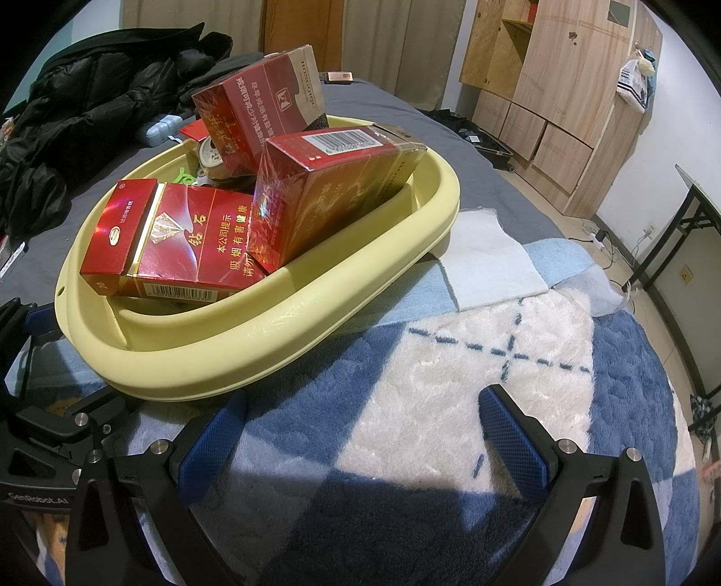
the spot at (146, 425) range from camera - 4 inches.
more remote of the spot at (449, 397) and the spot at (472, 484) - The spot at (449, 397).
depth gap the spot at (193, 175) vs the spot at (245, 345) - 5 inches.
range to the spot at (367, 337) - 6 inches.
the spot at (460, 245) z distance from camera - 7 inches.
